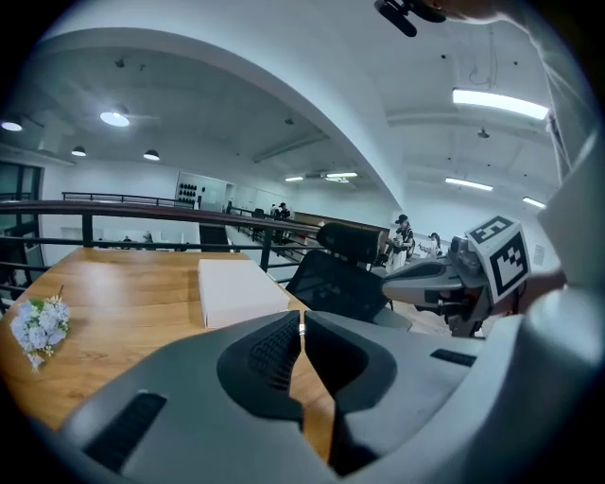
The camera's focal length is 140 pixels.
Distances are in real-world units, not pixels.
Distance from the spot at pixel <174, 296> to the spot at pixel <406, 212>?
5440 millimeters
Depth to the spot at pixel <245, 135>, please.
3788 millimeters
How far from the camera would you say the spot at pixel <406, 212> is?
4036 millimeters
